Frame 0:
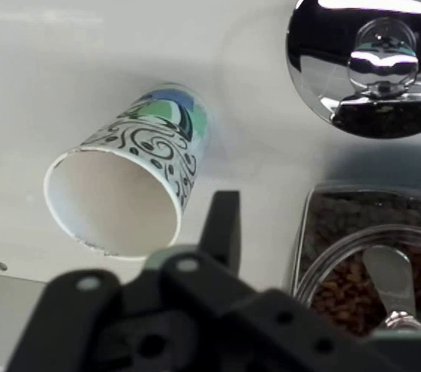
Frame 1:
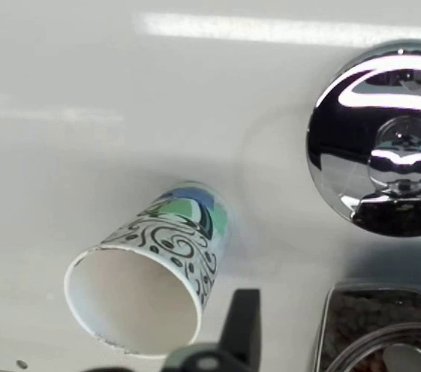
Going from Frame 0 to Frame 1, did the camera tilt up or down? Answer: Up
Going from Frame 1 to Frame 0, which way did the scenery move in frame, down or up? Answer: Up
